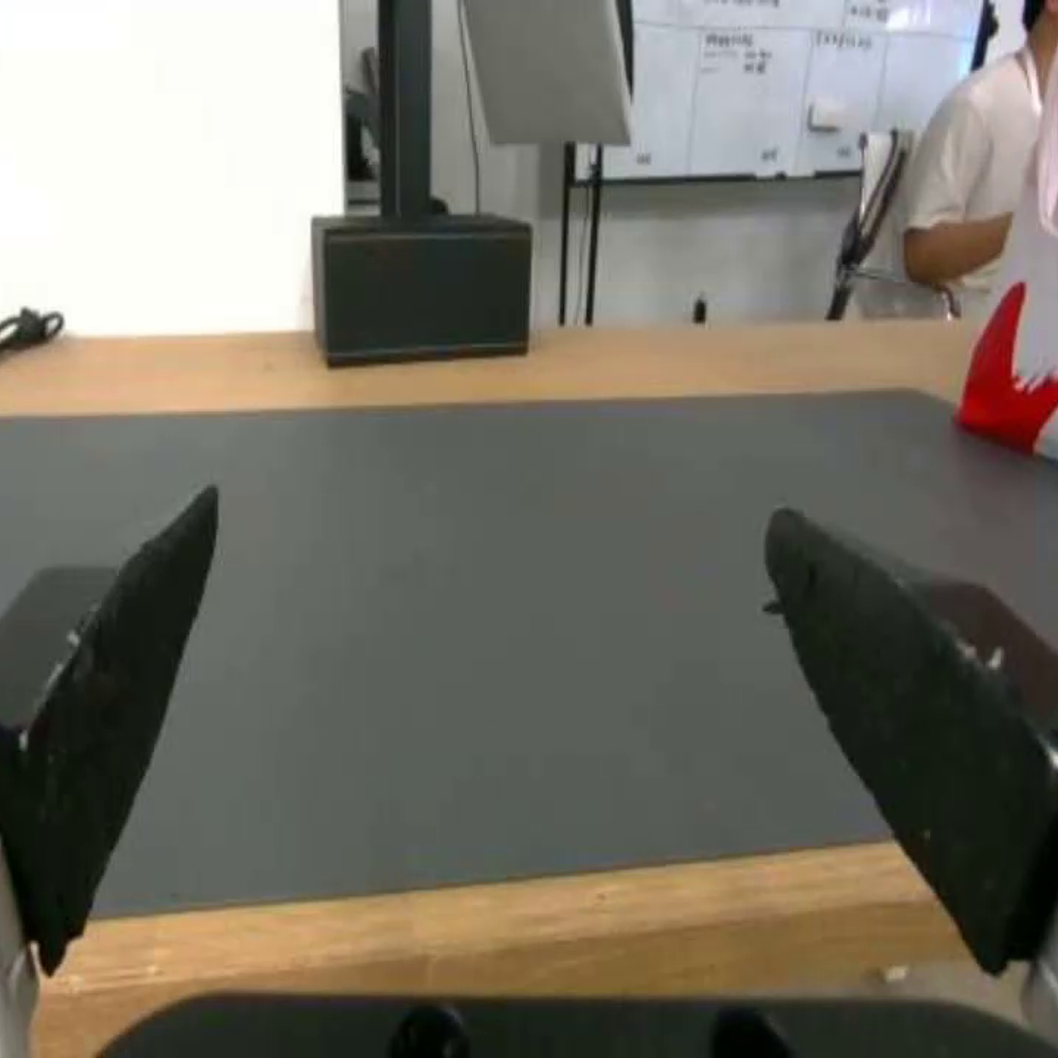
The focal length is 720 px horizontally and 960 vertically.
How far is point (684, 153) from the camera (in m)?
2.873
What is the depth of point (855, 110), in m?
2.926
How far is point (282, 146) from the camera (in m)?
0.758
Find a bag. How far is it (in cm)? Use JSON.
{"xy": [1055, 369], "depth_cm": 45.4}
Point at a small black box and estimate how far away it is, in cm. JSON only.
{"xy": [434, 288], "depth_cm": 66.9}
